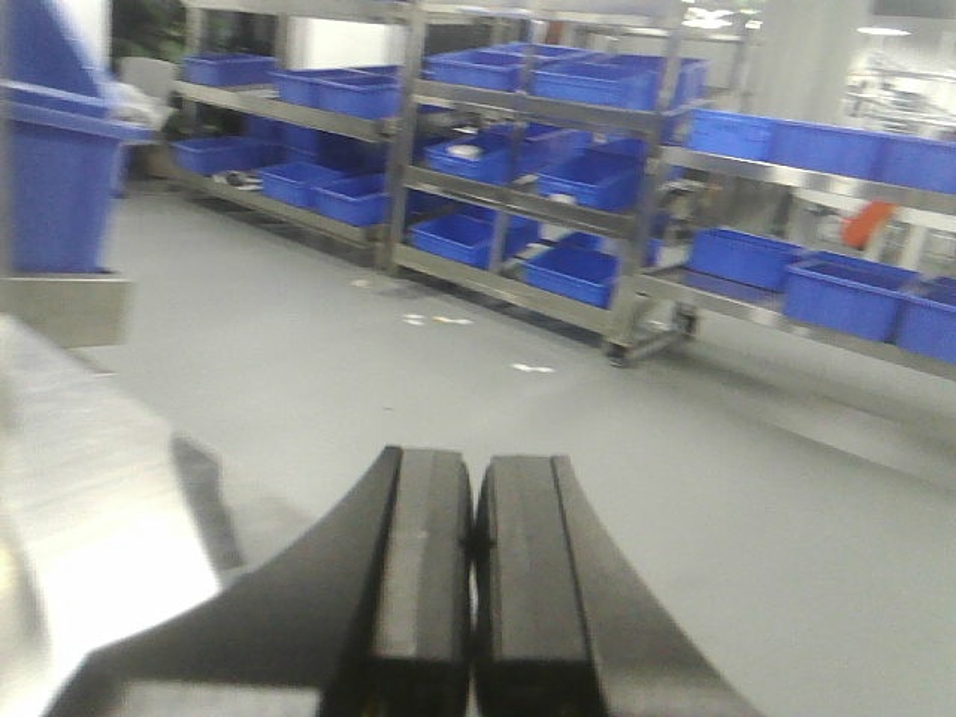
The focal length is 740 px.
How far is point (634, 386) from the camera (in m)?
2.642
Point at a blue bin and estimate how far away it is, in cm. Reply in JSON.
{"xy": [732, 254], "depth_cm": 282.3}
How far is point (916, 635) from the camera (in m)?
1.576
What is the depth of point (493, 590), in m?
0.083
